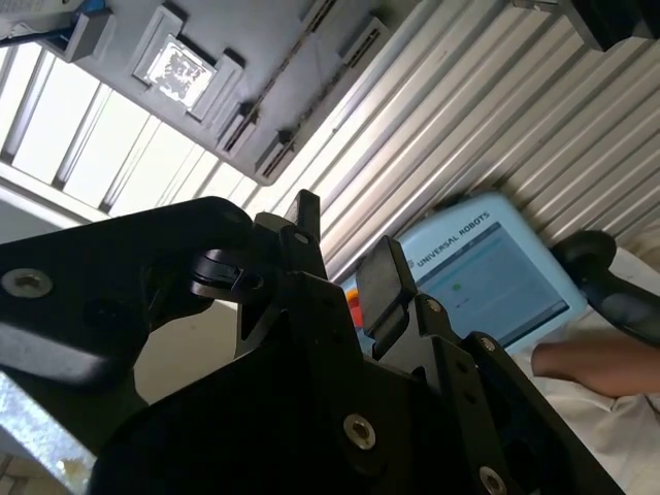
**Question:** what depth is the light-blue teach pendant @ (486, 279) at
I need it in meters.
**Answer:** That's 0.411 m.

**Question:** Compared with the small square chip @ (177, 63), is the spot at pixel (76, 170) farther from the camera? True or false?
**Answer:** True.

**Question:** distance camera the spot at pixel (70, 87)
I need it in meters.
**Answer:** I'd say 0.301 m.

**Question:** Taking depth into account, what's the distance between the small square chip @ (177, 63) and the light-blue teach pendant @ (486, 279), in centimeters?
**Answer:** Straight line: 33.6 cm.

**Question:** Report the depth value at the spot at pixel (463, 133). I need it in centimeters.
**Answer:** It's about 35.2 cm away.

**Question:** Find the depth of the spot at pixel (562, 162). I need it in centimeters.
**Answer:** Estimated at 37.7 cm.

